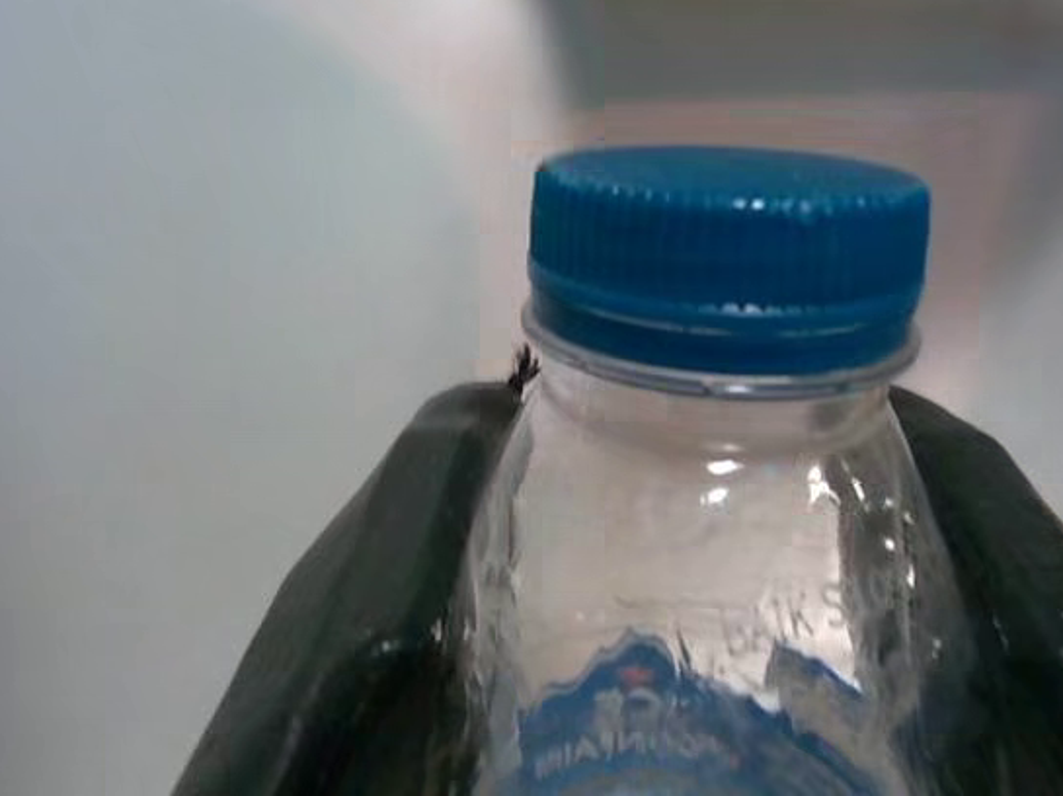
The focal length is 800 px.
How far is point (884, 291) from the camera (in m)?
0.07
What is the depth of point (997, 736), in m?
0.06
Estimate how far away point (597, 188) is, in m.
0.06
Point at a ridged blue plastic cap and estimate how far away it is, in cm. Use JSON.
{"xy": [728, 248], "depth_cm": 6.0}
